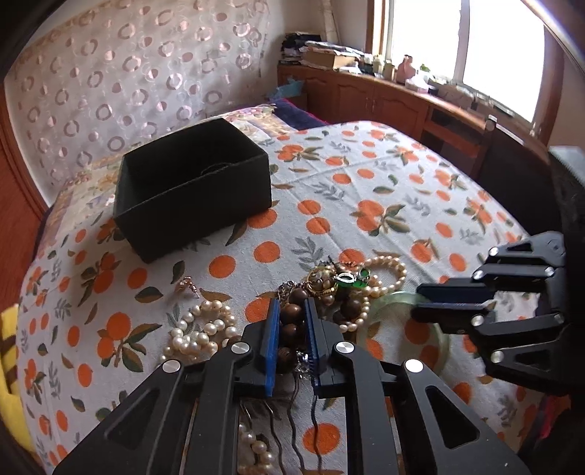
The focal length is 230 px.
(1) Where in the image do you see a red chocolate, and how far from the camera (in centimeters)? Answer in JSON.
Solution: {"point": null, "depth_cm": null}
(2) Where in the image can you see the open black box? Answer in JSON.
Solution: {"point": [194, 205]}
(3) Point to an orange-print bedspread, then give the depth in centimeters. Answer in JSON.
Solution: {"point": [384, 190], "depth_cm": 23}
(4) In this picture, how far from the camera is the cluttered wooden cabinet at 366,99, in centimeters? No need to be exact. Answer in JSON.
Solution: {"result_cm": 118}
